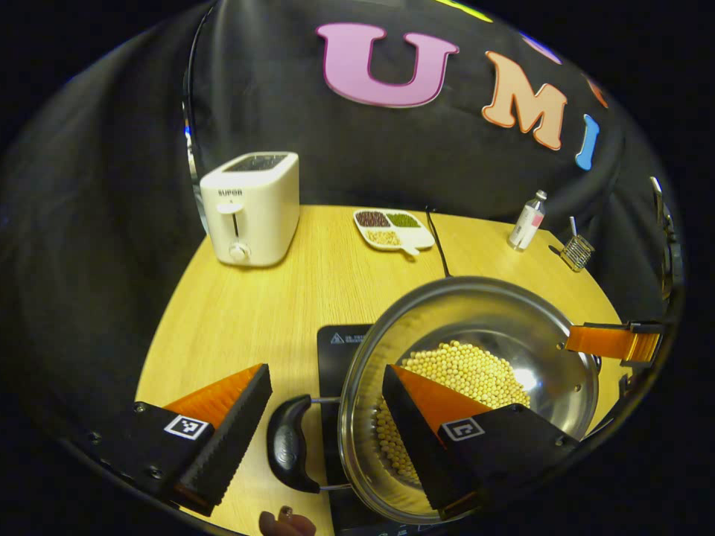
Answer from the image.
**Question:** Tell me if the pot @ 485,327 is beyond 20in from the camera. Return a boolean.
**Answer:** false

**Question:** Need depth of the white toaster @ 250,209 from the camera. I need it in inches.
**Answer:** 11.5in

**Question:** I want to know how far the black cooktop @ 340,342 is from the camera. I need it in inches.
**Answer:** 9.0in

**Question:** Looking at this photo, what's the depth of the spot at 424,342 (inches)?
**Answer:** 8.4in

